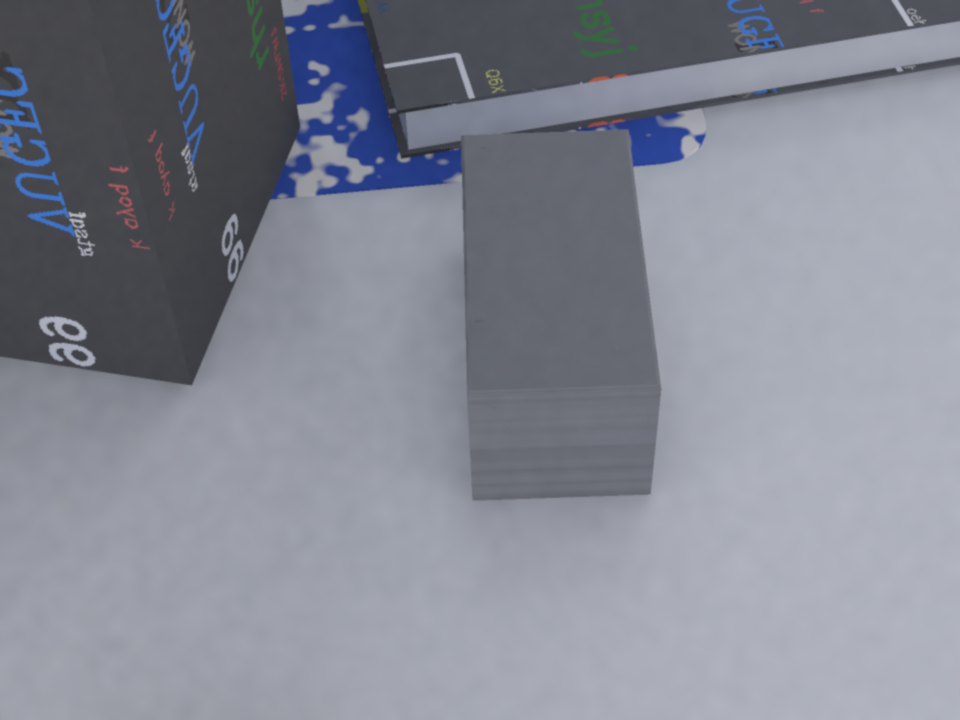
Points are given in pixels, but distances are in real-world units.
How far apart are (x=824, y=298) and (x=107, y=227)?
0.140m

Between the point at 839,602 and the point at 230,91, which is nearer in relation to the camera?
the point at 839,602

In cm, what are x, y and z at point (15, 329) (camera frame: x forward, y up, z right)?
(29.5, 0.6, -8.8)

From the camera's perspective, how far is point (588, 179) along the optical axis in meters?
0.287

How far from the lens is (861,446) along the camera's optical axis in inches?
11.23

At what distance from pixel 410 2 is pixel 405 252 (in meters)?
0.066

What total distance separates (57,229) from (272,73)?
0.068m

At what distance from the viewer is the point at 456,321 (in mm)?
308

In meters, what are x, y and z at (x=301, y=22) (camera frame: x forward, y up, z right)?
(0.369, 0.080, -0.043)

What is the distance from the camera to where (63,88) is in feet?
0.796

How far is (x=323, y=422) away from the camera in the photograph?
292 mm

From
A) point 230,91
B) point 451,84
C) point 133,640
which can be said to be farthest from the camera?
point 451,84

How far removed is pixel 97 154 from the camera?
0.253 m

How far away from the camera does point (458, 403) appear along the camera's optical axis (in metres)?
0.294

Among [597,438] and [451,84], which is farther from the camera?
[451,84]

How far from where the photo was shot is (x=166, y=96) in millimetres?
263

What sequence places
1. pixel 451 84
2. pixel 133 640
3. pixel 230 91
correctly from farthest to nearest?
pixel 451 84 → pixel 230 91 → pixel 133 640

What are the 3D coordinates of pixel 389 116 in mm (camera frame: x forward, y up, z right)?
(346, 54, -20)

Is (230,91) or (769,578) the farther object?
(230,91)

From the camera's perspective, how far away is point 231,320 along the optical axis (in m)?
0.309

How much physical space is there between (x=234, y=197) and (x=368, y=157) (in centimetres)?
4.2

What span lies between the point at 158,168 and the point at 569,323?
0.075m
